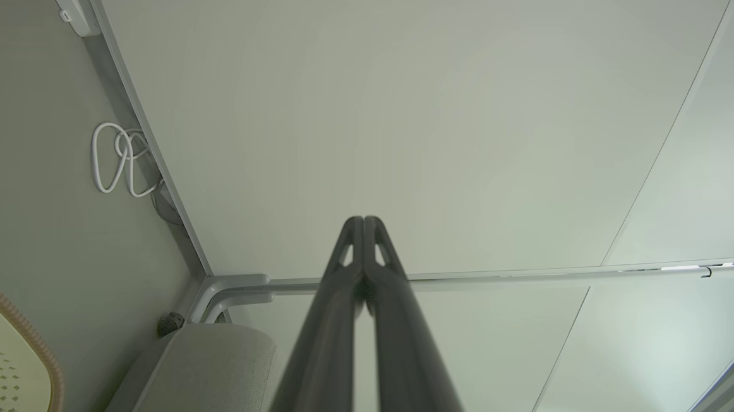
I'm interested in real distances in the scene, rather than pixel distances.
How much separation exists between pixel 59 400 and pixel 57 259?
27.9 centimetres

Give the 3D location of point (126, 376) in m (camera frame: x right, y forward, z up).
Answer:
(-0.481, 0.604, -0.342)

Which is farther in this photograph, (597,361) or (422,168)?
(597,361)

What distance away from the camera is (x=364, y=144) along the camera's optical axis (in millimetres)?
699

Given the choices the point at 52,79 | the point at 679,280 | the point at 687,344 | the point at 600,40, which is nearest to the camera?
the point at 52,79

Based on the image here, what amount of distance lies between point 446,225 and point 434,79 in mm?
380

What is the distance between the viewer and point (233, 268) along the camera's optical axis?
0.91 meters

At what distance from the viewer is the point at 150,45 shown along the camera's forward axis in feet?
1.91

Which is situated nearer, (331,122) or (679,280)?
(331,122)

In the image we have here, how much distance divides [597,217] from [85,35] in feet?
4.11

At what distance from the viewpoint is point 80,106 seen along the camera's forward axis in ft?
1.92

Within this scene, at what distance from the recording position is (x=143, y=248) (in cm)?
74.8

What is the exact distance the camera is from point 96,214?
0.62 m

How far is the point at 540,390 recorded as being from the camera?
1.26m

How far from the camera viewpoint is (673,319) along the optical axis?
100.7 cm

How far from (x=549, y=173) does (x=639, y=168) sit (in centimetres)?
22.7

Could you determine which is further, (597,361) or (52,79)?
(597,361)

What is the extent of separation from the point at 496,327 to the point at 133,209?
1.12 meters

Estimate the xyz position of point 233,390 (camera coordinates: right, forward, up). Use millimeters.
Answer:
(-246, 565, -341)

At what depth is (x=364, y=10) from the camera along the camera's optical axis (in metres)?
0.56

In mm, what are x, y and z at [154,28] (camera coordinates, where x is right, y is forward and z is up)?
(-400, 566, 336)

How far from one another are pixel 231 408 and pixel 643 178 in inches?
41.38

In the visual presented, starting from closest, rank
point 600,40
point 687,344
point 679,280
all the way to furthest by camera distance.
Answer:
point 600,40 < point 679,280 < point 687,344
